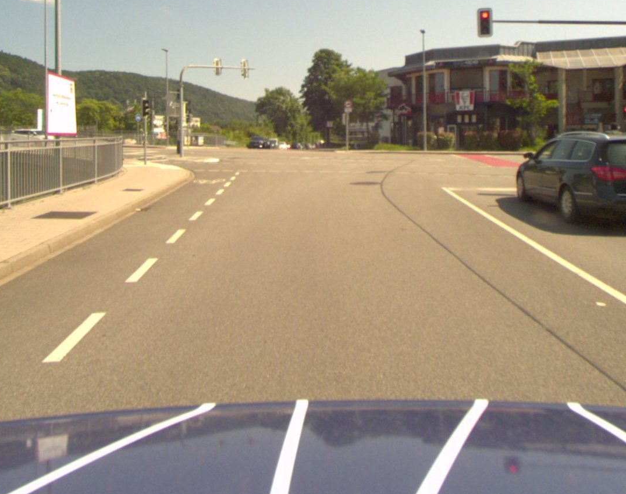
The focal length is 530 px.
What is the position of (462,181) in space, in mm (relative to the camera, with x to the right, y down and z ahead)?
(4732, -2122, 16789)

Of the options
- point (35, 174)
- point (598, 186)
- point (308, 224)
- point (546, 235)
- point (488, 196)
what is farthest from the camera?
point (488, 196)

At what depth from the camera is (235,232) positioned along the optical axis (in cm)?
899

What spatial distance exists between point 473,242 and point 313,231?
259 centimetres

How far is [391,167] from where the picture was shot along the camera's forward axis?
22.3 m

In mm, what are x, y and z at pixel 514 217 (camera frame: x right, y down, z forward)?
(3767, -585, 10096)

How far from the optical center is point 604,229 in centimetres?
901

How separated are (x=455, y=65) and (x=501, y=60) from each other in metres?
3.69

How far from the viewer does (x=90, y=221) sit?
9737 millimetres

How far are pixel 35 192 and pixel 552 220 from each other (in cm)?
1046

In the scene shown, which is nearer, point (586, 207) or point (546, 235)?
point (586, 207)

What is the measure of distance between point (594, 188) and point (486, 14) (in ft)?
42.5

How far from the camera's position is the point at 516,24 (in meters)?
18.1

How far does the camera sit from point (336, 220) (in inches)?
391

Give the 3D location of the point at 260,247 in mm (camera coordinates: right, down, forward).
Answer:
(-762, -31, 7841)

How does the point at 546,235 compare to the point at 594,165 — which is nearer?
the point at 594,165

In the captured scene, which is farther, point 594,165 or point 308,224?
point 308,224

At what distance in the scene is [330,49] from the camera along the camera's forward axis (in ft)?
201

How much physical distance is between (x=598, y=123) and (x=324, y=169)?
29017 mm

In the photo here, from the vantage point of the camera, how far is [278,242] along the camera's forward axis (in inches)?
320

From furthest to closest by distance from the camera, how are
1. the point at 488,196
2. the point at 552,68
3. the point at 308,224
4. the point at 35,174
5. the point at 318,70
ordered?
the point at 318,70 > the point at 552,68 > the point at 488,196 > the point at 35,174 > the point at 308,224

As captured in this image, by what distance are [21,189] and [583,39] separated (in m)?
45.7

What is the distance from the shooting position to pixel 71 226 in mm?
9320
